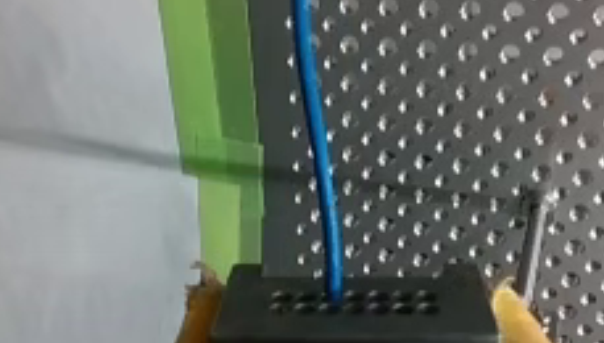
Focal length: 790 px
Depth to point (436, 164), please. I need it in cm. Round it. 41 cm.
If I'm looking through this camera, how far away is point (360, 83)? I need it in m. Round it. 0.41 m.
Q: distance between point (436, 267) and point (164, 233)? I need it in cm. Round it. 17 cm.
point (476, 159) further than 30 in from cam No.
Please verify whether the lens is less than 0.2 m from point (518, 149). No.
